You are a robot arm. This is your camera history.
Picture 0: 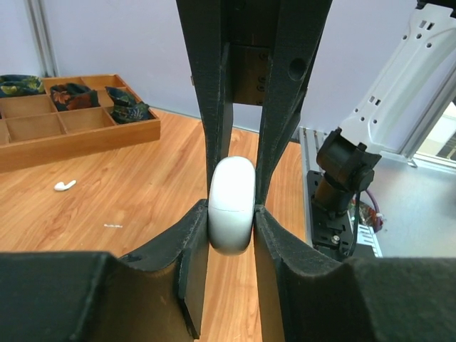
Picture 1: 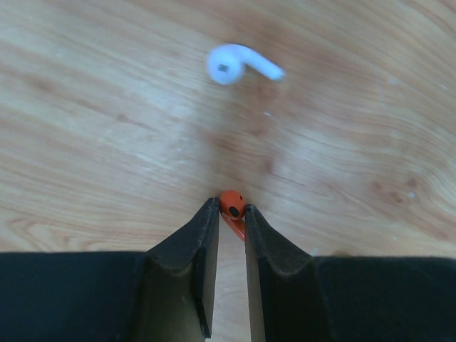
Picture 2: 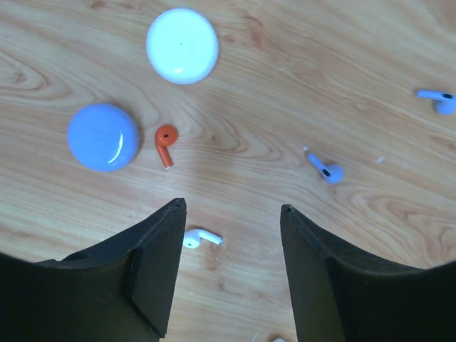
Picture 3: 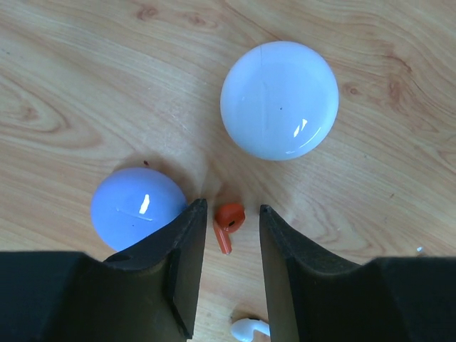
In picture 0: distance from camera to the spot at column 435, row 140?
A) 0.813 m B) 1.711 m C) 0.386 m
A)
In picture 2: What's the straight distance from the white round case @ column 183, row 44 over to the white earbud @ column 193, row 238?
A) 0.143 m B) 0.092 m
A)
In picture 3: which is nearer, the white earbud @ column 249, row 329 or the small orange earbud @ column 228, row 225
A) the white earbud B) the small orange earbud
B)
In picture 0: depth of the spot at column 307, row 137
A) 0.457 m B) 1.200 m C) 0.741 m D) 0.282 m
C)
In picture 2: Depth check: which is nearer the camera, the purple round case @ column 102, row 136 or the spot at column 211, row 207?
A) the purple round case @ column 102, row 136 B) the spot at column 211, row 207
A)
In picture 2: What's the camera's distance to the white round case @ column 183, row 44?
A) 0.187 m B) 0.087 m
A)
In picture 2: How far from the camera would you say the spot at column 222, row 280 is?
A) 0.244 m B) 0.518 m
A)
